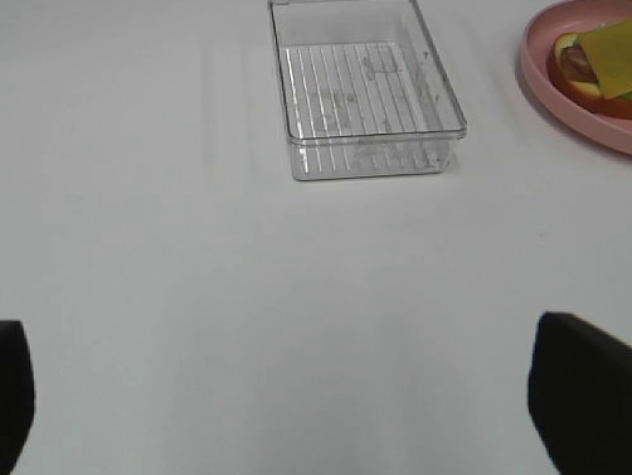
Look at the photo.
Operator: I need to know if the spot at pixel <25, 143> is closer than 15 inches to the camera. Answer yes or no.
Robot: no
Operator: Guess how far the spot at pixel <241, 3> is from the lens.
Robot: about 24.4 inches
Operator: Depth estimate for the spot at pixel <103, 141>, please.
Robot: about 19.4 inches
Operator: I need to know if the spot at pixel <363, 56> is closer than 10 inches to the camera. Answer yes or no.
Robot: no
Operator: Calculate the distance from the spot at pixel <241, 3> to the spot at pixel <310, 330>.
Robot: about 14.8 inches
